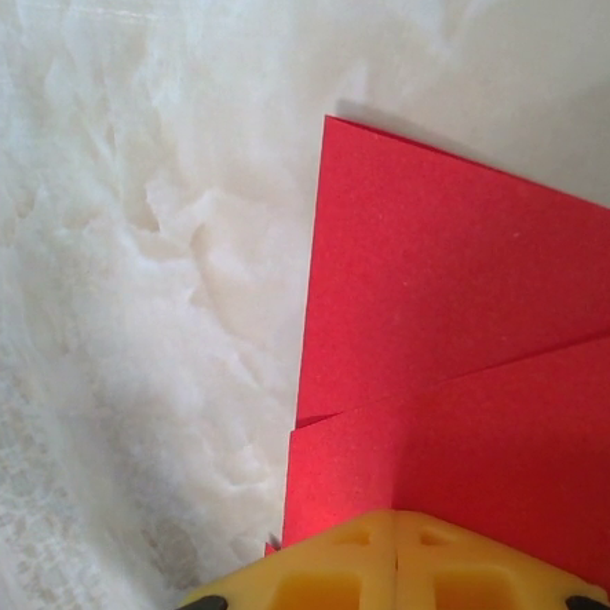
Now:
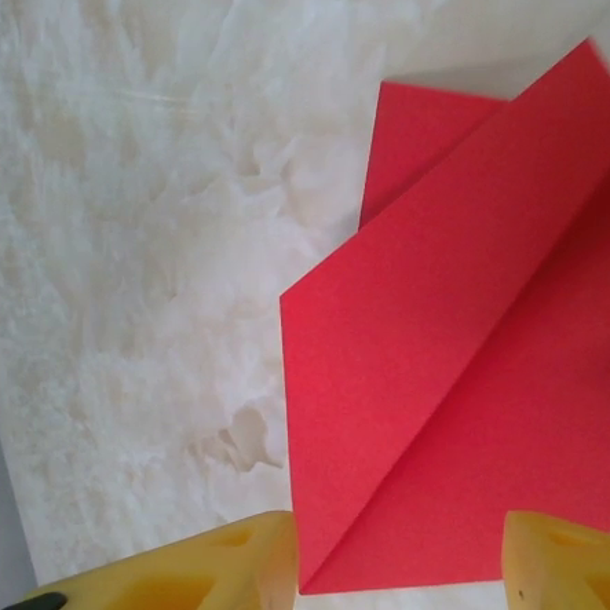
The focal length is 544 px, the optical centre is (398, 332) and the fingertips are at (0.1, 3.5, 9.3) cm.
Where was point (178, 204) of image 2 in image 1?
[53, 233]
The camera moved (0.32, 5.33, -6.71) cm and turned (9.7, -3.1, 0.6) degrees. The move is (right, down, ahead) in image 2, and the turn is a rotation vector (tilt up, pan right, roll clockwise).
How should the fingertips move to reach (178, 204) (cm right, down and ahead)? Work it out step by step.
Match in image 1: (53, 233)
Lens distortion: small
Corrected for the turn = (53, 233) rotated by (-9.7, 3.1, -0.6) degrees = (97, 331)
Shift in y = 331 - 204 = 127 px
Pixels from centre = 331 - 332 = -1 px
Depth = (focal length * move down - pixels from centre * move ahead) / shift = (544 * 5.33 - (-1) * (-6.71)) / 127 = (2899.52 - 6.71) / 127 = 2892.81 / 127 = 22.8 cm
Right of the camera = (x - centre x) * depth / focal length = (178 - 398) * 22.8 / 544 = -9.2 cm
Down from the camera = (y - centre y) * depth / focal length = (204 - 332) * 22.8 / 544 = -5.4 cm
From the fingertips = (right, down, depth) - fingertips = (-9.2, -5.4, 22.8) - (0.1, 3.5, 9.3) = (-9.3, -8.9, 13.5) cm
Would the fingertips close on that exact spot? no
